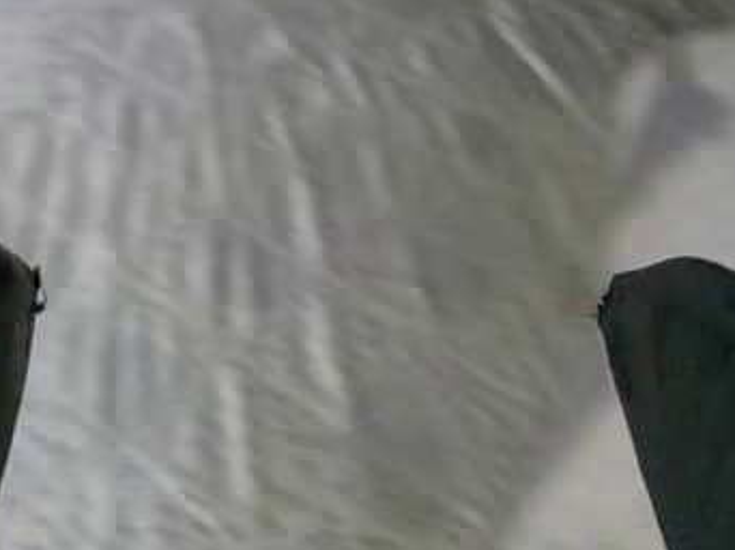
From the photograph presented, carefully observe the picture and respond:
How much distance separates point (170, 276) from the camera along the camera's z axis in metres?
0.592

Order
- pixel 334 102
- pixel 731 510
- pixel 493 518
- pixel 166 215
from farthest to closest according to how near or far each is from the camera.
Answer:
pixel 334 102 → pixel 166 215 → pixel 493 518 → pixel 731 510

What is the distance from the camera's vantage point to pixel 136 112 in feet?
2.399

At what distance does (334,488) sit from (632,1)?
76.5 centimetres

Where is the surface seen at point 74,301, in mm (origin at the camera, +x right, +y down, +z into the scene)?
(-194, 18, 560)

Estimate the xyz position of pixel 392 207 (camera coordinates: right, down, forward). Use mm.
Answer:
(17, -52, 689)

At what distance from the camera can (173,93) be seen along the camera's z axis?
2.500 feet

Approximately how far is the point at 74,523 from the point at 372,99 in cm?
48.4

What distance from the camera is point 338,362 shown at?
0.561m

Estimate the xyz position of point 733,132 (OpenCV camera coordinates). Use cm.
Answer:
(22.3, -8.9, 57.4)

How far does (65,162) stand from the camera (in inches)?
26.25

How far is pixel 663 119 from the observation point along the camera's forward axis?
65.8 cm

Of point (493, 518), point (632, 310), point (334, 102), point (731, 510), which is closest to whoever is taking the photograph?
point (731, 510)

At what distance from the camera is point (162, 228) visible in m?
0.626

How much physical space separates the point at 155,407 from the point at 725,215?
337 mm

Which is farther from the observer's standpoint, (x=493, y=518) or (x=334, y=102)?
(x=334, y=102)

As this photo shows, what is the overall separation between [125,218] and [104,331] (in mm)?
114

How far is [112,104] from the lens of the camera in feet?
2.409

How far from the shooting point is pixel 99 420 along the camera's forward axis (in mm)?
495

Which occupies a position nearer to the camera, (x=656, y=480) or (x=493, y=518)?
(x=656, y=480)

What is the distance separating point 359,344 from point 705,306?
488 mm

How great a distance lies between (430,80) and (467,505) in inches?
18.29

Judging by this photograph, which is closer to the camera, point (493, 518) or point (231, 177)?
point (493, 518)
